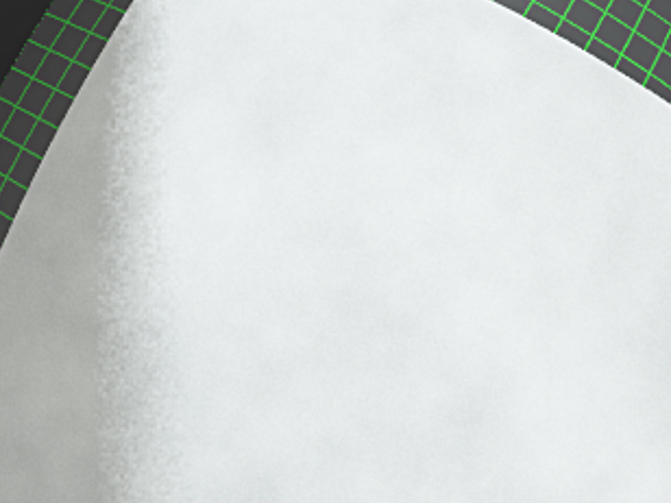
please estimate depth for the spot at pixel x=138, y=207
About 190 mm

please estimate depth for the spot at pixel x=18, y=255
About 191 mm

please estimate depth for the spot at pixel x=508, y=319
About 181 mm

please estimate depth for the spot at pixel x=31, y=268
About 190 mm

please estimate depth for the spot at pixel x=371, y=231
About 185 mm

please estimate depth for the spot at pixel x=659, y=127
About 184 mm

what is distance of the spot at pixel x=123, y=221 to the camera
About 190 mm

